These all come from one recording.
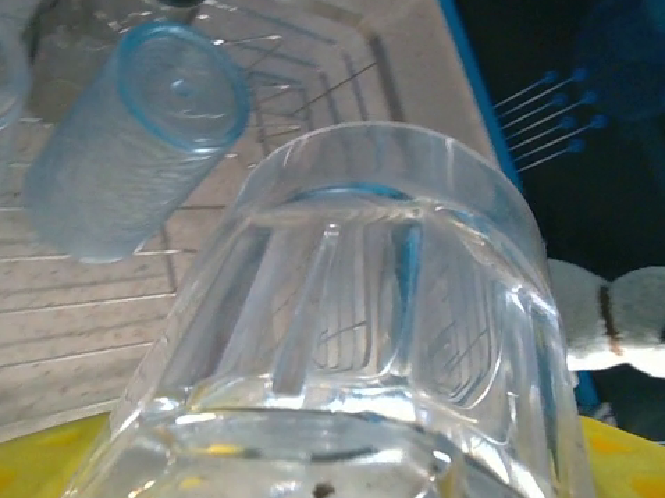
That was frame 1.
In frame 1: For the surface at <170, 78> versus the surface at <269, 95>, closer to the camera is the surface at <170, 78>.
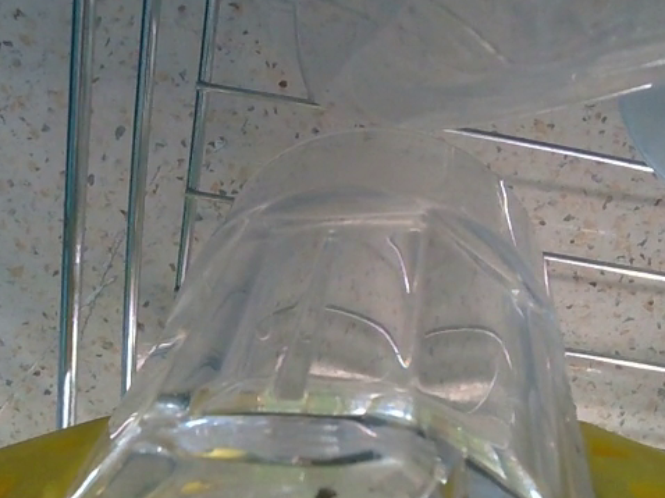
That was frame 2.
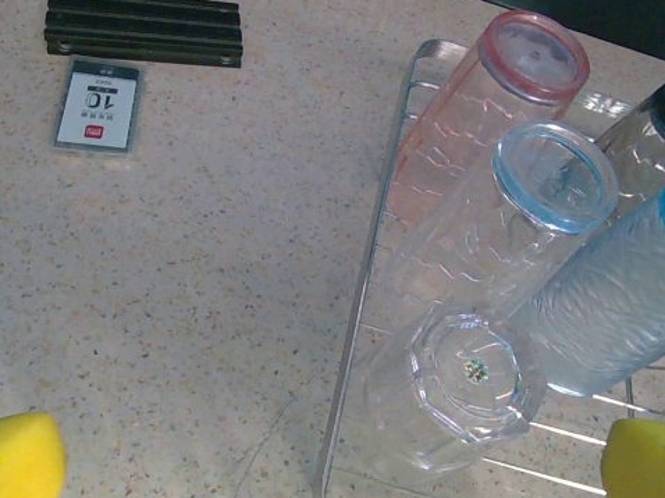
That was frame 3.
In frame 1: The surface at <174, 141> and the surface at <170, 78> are 1.2in apart.
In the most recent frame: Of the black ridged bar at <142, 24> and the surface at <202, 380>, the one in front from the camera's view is the surface at <202, 380>.
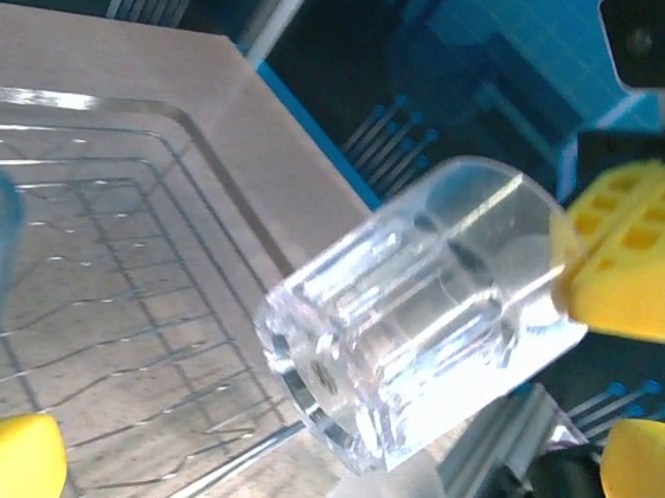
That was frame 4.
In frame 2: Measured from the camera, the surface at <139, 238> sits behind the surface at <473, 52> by 1.0in.
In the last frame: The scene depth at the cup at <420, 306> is 6.2in.
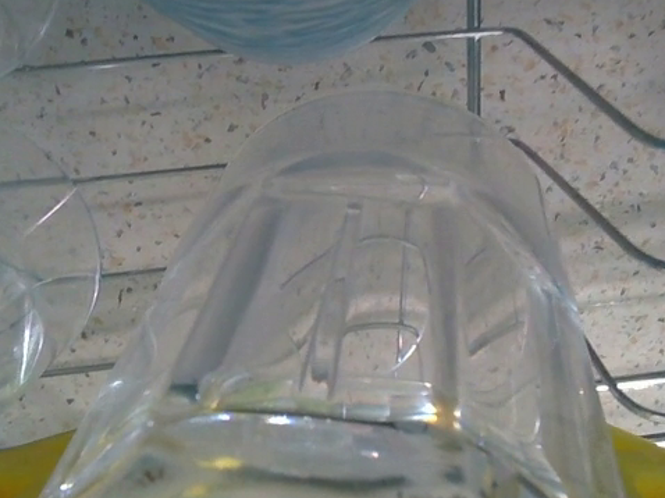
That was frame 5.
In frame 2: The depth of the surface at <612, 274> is 7.5in.
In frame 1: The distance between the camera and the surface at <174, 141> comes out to 9.0in.
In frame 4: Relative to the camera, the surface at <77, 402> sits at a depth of 15.1in.
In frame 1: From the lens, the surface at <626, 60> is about 28.6in away.
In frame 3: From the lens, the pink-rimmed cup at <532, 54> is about 11.1in away.
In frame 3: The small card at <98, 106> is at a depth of 15.3in.
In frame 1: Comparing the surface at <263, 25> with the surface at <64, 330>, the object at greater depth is the surface at <263, 25>.
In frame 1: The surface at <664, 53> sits 27.4in from the camera.
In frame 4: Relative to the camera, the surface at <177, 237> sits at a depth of 21.6in.
